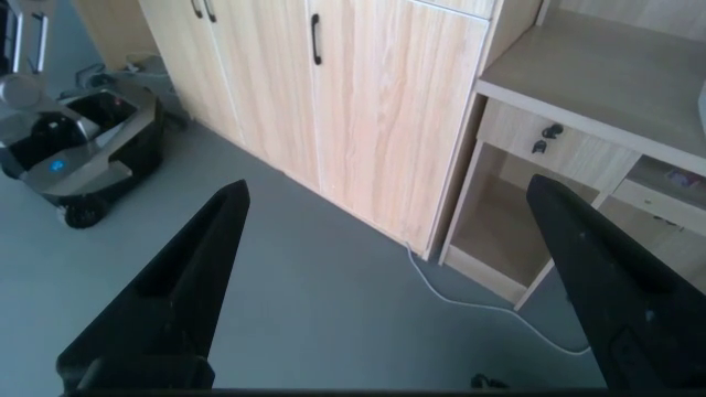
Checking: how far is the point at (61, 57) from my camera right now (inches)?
~77.7 in
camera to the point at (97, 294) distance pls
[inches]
~44.1 in
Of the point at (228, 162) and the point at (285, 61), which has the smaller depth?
the point at (285, 61)
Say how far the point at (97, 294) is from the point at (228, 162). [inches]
~24.9 in
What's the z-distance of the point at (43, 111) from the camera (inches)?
~46.3 in
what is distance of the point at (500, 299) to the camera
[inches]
~44.8 in
